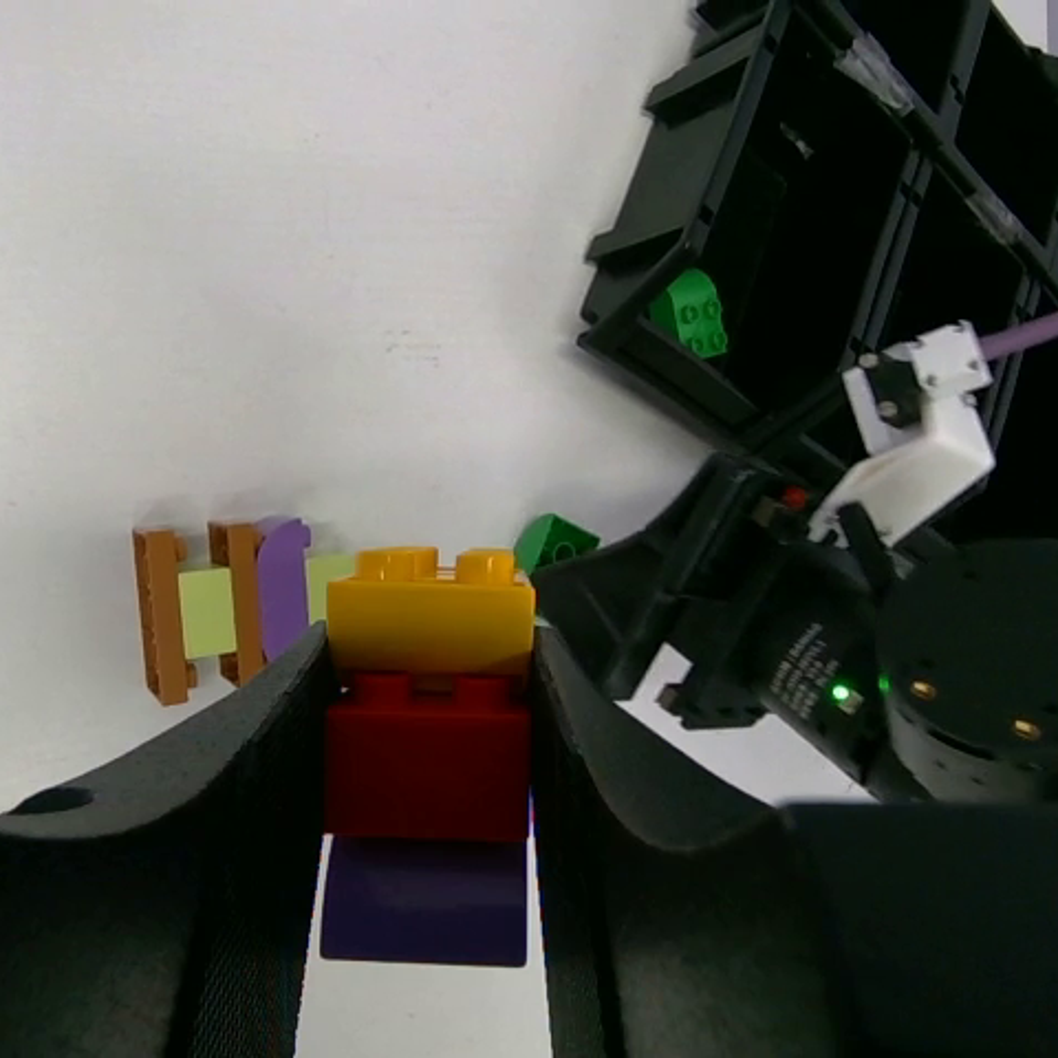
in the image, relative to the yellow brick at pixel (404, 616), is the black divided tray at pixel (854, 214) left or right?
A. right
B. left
A.
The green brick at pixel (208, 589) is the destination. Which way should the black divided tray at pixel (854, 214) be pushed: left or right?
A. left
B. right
A.
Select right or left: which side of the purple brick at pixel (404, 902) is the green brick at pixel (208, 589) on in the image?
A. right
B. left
B.
